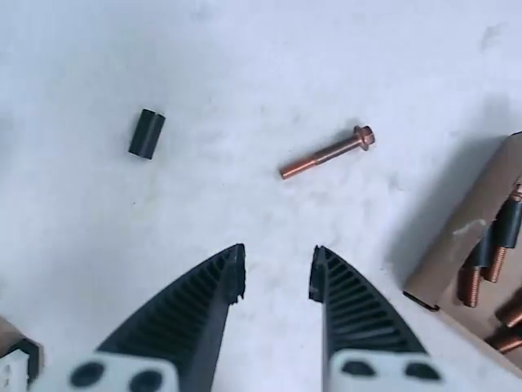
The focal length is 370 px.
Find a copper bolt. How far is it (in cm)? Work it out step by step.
Pixel: (326, 152)
Edges: (282, 177), (372, 132)
Span in pixels = √((372 - 282)² + (177 - 132)²) = 101 px
Actual span ≈ 7.2 cm
Depth = focal length · actual span / span in pixels = 370 · 7.2 / 101 = 26.4 cm
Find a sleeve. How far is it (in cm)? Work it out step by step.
Pixel: (148, 133)
Edges: (139, 156), (154, 111)
Span in pixels = √((154 - 139)² + (156 - 111)²) = 47 px
Actual span ≈ 3.4 cm
Depth = focal length · actual span / span in pixels = 370 · 3.4 / 47 = 26.8 cm
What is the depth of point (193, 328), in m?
0.091
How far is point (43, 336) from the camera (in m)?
0.273
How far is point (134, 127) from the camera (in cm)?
27.5
